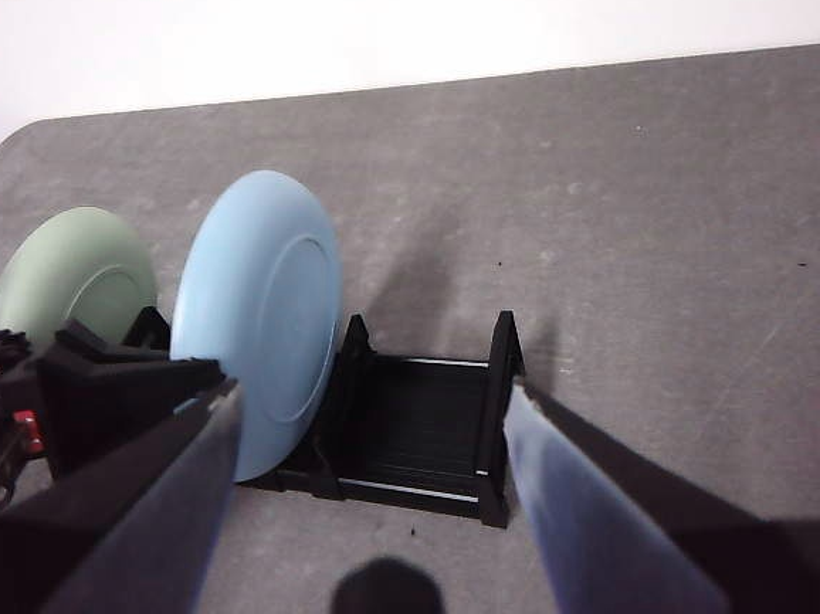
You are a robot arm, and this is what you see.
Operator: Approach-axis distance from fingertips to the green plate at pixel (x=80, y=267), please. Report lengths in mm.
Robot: 308 mm ahead.
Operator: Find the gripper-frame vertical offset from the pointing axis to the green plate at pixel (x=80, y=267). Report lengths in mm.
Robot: It's 88 mm down in the gripper's frame.
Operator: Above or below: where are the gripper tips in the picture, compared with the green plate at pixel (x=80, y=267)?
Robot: In the picture, the gripper tips are below the green plate at pixel (x=80, y=267).
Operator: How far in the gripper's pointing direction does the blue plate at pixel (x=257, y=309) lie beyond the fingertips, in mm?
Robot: It's 193 mm.
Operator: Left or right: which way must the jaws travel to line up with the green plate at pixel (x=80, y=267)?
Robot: Left, as far as I can tell.
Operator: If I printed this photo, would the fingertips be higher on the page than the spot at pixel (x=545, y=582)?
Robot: Yes.
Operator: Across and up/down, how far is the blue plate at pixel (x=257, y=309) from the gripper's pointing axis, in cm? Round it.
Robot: The gripper should go 6 cm to the left and 7 cm down.
